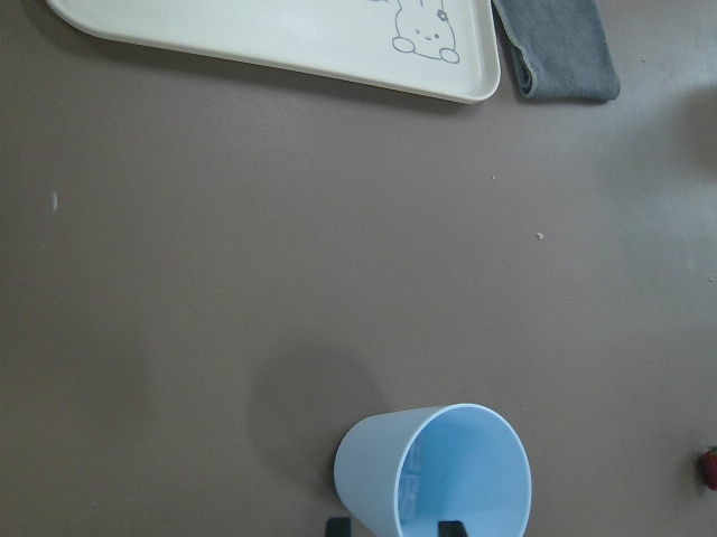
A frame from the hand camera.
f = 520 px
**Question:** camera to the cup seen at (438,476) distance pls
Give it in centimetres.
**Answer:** 29.1 centimetres.

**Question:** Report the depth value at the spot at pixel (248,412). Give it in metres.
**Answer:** 0.274 metres.

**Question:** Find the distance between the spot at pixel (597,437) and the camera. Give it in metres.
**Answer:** 0.390 metres.

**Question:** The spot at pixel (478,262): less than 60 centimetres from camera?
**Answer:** Yes.

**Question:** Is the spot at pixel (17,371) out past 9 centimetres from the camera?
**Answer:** Yes.

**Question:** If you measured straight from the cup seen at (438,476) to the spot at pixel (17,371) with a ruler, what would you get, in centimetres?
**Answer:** 21.7 centimetres.

